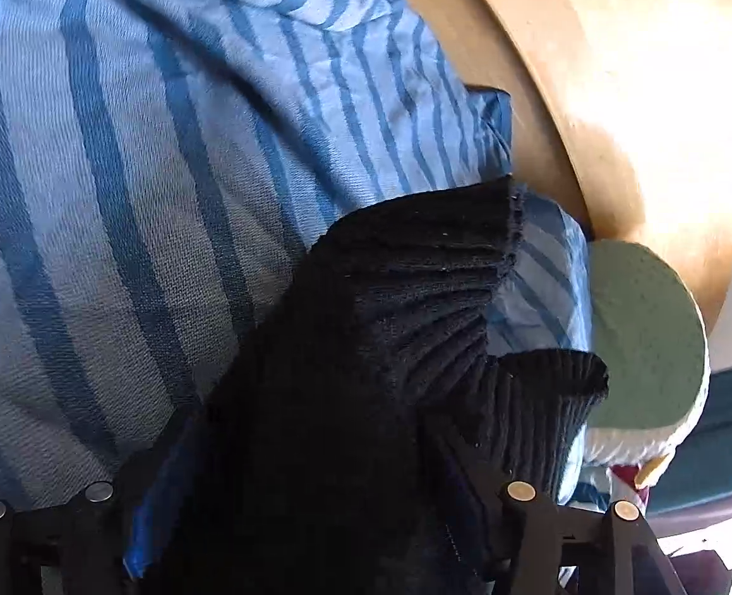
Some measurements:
[INFO] depth to the spot at [455, 315] (cm): 14
[INFO] closer to camera (the spot at [431, 318] vs the spot at [31, 519]): spot at [31, 519]
[INFO] viewer distance to the spot at [548, 283] (cm): 31
[INFO] true distance the spot at [548, 283] to the spot at [31, 519] (cm): 35
[INFO] the spot at [175, 438] depth from viewpoint (cm): 9
[INFO] distance between the spot at [175, 438] and the spot at [455, 315] (cm): 10
[INFO] the spot at [215, 76] depth (from camera) (cm): 16
